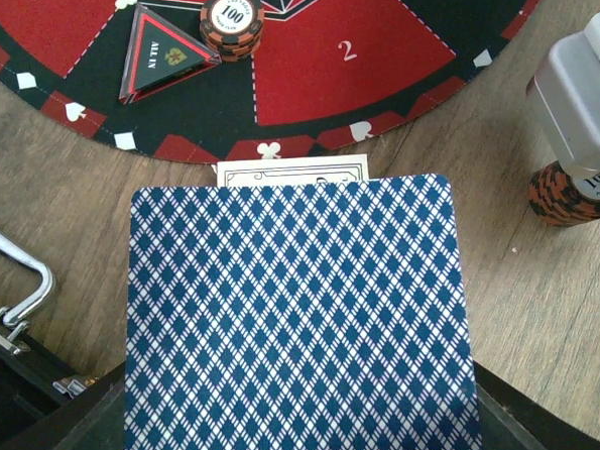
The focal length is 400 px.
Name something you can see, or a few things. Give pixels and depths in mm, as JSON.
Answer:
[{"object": "white card", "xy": [292, 171], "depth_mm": 230}]

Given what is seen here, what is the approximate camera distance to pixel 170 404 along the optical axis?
0.068 m

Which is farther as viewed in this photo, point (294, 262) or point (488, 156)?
point (488, 156)

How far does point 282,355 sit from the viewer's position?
0.069 metres

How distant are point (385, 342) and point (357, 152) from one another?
19.5 centimetres

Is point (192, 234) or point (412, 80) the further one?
point (412, 80)

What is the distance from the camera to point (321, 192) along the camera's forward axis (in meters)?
0.074

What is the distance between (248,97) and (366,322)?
217mm

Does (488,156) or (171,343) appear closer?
(171,343)

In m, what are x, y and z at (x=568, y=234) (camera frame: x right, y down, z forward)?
(0.164, 0.006, 0.240)

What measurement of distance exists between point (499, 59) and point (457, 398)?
0.852ft

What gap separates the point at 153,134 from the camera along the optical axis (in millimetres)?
254

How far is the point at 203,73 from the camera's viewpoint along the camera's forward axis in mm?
260

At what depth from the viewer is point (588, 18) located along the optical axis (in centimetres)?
26.3

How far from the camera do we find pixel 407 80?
256mm

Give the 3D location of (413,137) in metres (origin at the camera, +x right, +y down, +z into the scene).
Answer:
(0.073, -0.056, 0.253)

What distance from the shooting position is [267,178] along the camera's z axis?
0.230 metres

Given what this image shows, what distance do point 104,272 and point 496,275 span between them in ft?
0.786
